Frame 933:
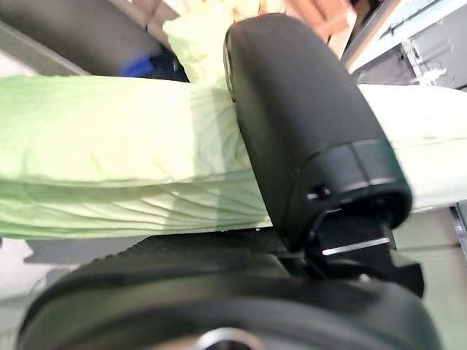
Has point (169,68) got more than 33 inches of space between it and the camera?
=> No.
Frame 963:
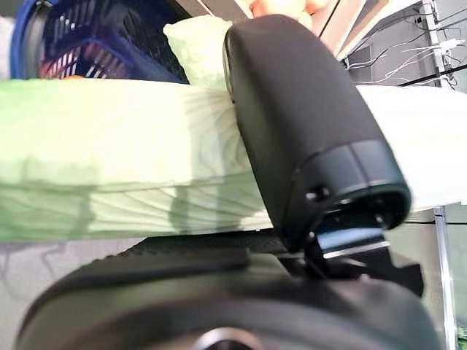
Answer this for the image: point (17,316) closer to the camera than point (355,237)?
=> No.
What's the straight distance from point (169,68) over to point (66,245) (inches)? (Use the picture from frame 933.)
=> Around 17.7 inches.
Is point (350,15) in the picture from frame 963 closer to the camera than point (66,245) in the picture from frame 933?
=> Yes.
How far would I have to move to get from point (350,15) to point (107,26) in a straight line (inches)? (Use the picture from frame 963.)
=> Around 17.4 inches.
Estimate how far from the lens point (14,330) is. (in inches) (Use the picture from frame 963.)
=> Around 15.8 inches.
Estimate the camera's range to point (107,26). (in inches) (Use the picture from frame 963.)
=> Around 15.4 inches.
